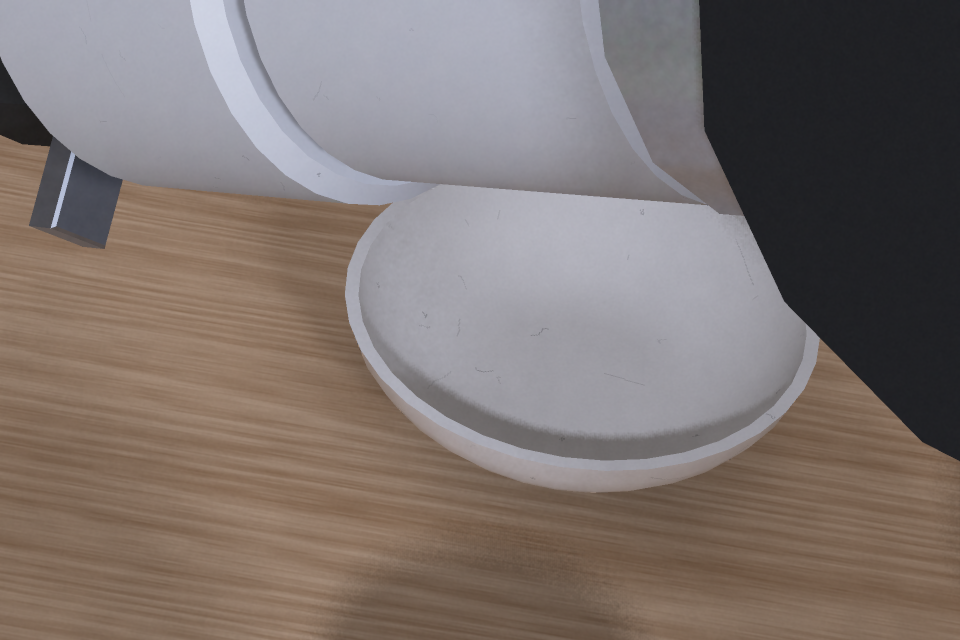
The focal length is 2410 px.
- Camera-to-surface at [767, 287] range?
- Roughly 55.6 centimetres.
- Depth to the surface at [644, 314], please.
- It's about 57.0 centimetres away.
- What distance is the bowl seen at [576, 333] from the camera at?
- It's about 56.4 centimetres away.
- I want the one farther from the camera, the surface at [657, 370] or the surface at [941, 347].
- The surface at [657, 370] is deeper.
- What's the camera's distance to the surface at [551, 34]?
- 28.5 centimetres, roughly.
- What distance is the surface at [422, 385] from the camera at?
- 54.0 centimetres or so.
